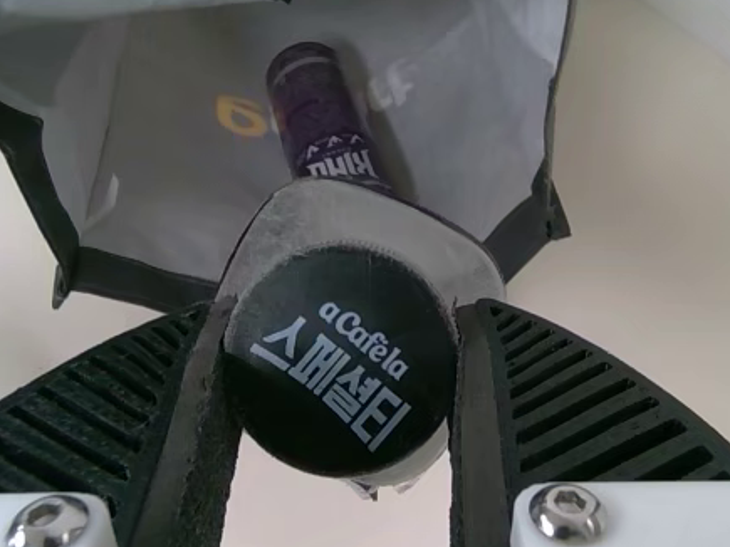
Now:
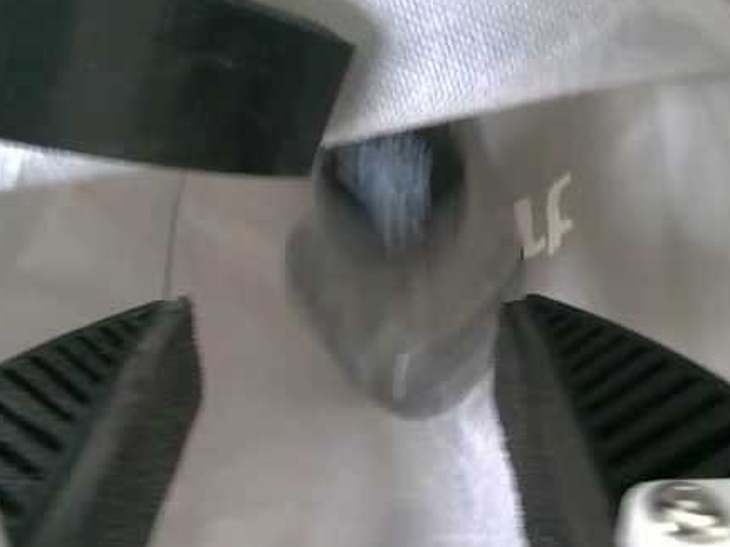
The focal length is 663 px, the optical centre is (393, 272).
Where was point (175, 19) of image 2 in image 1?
out of view
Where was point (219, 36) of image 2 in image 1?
out of view
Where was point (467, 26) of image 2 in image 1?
out of view
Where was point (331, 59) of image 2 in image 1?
out of view
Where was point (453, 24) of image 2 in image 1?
out of view
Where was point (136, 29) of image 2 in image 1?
out of view
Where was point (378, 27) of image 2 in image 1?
out of view
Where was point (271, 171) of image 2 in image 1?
out of view
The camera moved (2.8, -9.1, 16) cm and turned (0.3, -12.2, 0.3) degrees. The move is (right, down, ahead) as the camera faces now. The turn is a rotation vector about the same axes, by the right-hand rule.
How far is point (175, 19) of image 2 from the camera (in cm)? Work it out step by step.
Match in image 1: out of view, so can't triangulate
Estimated depth ~ 7.9 cm
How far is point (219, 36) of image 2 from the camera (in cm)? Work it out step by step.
Match in image 1: out of view, so can't triangulate
Estimated depth ~ 8.4 cm
